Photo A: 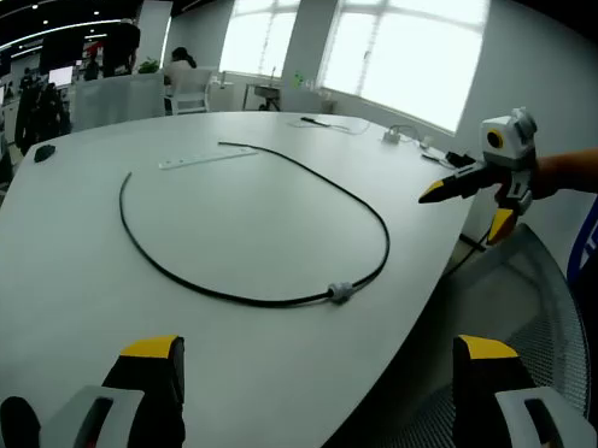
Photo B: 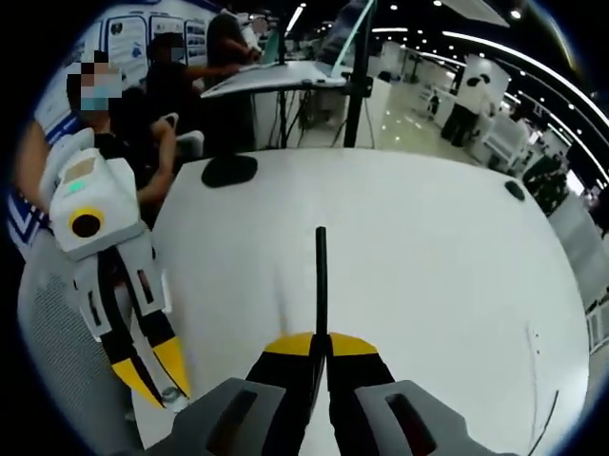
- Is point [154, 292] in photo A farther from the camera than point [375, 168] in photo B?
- no
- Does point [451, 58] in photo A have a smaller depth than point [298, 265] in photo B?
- no
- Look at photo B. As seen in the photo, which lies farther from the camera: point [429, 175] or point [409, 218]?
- point [429, 175]
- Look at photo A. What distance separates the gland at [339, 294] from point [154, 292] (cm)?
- 22.3 centimeters
